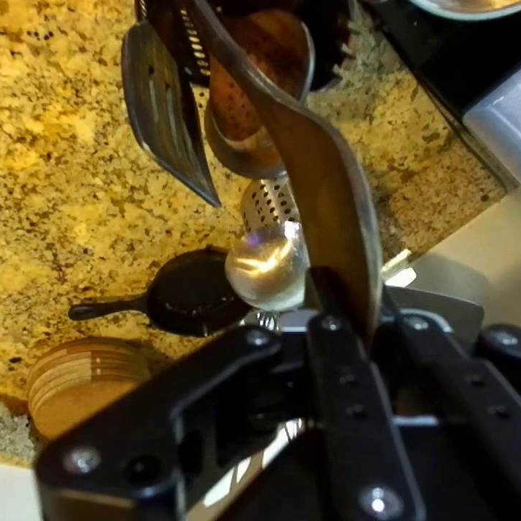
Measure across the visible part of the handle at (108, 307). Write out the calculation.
Physical size ≈ 10.1 cm
Edges: (68, 312), (144, 303)
Size in the image = √((144 − 68)² + (312 − 303)²) = 77 px
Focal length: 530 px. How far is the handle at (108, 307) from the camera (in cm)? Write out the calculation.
Depth = focal length × physical size ÷ size in the image = 530 × 10.1 ÷ 77 = 69.5 cm
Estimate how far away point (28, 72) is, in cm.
50.5
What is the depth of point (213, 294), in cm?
76.9
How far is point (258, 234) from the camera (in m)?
0.448
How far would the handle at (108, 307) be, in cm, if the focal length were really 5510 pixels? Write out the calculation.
Depth = focal length × physical size ÷ size in the image = 5510 × 10.1 ÷ 77 = 722.7 cm
